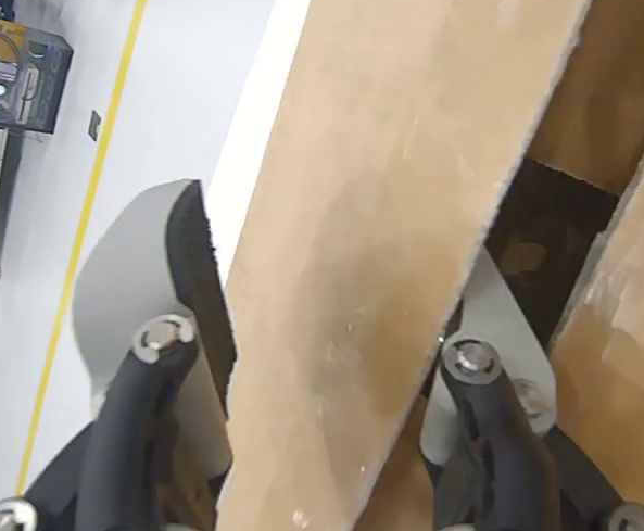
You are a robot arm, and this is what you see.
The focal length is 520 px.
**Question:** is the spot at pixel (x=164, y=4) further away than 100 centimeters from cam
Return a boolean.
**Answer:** True

